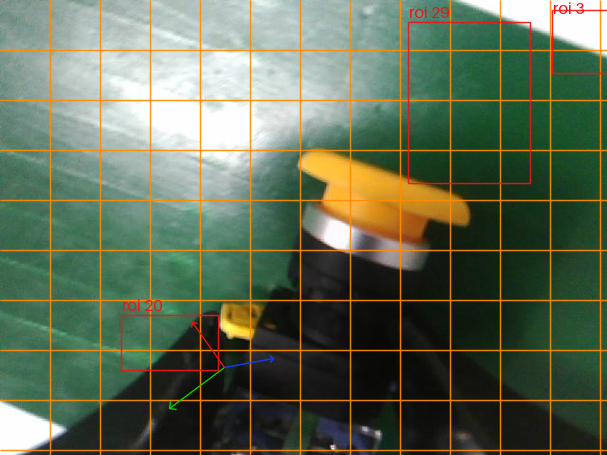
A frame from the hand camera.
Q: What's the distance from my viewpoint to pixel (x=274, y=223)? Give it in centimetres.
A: 12 cm
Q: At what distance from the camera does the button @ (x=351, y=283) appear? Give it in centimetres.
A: 10 cm
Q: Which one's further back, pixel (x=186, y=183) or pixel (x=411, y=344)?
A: Pixel (x=186, y=183)
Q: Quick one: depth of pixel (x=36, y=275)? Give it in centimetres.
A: 13 cm
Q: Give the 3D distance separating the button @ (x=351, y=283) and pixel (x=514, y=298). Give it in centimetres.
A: 5 cm
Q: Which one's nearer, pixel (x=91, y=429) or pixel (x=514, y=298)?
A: Pixel (x=91, y=429)
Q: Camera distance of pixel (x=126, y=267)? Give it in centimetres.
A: 13 cm
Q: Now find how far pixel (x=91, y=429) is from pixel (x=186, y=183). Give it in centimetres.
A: 7 cm
